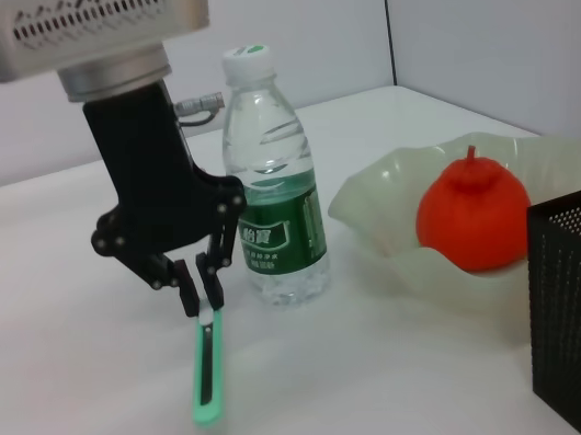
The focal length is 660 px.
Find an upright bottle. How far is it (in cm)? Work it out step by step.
Location: (272, 194)
Edges: (244, 47), (298, 303)
Apparent span = sqrt((298 - 244)^2 + (303 - 47)^2) = 262 px
Actual span ≈ 17.9 cm
Depth = focal length * actual span / apparent span = 660 * 17.9 / 262 = 45.1 cm
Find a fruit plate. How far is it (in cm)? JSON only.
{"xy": [369, 196], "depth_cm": 52.3}
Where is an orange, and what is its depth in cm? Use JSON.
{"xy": [475, 208], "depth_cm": 46.0}
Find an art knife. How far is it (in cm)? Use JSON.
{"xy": [206, 369], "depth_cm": 39.4}
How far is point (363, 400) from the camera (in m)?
0.372
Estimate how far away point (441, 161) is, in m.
0.562
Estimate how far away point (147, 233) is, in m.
0.362
